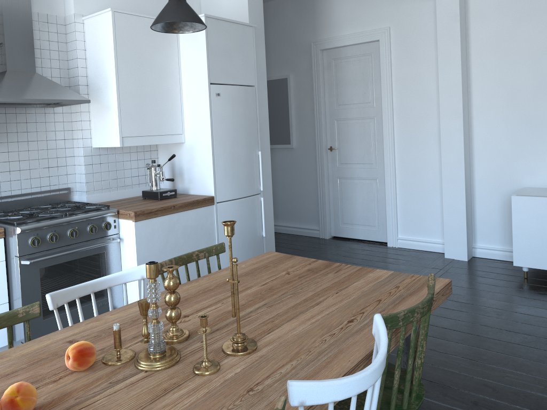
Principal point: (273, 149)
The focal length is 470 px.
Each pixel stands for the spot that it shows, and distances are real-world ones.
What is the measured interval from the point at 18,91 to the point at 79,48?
783 mm

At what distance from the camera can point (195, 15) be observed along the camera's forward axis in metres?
3.17

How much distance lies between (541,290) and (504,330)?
3.05ft

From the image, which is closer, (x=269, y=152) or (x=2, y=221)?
(x=2, y=221)

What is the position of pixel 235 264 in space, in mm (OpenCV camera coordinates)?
(-121, 367, 1495)

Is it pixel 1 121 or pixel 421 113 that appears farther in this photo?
pixel 421 113

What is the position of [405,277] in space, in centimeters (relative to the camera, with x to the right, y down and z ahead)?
(59, 58, 211)

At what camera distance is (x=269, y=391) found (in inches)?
49.1

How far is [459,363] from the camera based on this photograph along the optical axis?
273 centimetres

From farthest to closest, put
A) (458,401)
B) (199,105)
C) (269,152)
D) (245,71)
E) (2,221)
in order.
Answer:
1. (269,152)
2. (245,71)
3. (199,105)
4. (2,221)
5. (458,401)

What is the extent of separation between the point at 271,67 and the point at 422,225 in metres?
2.79

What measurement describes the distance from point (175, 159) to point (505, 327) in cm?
285

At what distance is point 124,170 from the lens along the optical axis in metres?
4.03

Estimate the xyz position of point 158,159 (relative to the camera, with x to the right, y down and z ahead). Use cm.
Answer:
(-105, 10, 432)

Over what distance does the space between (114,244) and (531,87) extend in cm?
391

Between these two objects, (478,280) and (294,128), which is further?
(294,128)

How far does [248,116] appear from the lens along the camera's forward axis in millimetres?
4218

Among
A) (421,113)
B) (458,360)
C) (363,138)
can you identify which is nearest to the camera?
(458,360)

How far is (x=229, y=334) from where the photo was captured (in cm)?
162

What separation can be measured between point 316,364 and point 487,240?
3.93 metres

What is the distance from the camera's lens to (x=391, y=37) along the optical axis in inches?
206

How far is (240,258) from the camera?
410 cm

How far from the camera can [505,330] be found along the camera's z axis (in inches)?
123
